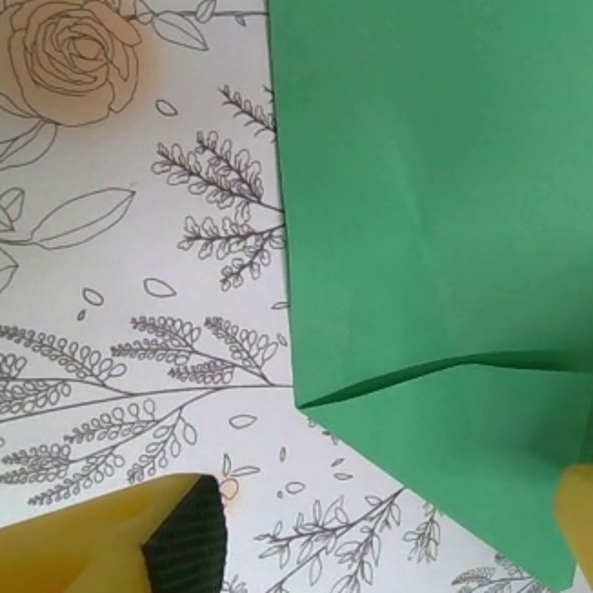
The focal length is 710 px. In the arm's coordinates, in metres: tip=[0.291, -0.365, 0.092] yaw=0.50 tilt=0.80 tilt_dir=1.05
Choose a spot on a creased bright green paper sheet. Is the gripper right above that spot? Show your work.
Creased bright green paper sheet: at (462, 100)
Going straight down, the gripper lands at: (180, 389)
Gap right in the picture: about 0.065 m
Gap up in the picture: about 0.063 m
Picture right, in the arm's axes = (cos(yaw), sin(yaw)) = (cos(0.50), sin(0.50)) = (0.878, 0.479)
Picture up, in the arm's axes = (-sin(yaw), cos(yaw)) = (-0.479, 0.878)
Move = gap right * picture right + gap up * picture up = 0.065 * (0.878, 0.479) + 0.063 * (-0.479, 0.878) = (0.027, 0.086) m
New position = tip + move = (0.291, -0.365) + (0.027, 0.086) = (0.318, -0.279) m
Distance to move = sqrt(0.027^2 + 0.086^2) = 0.090 m
Lined up (within 0.02 m)? 0.090 >= 0.02, so no
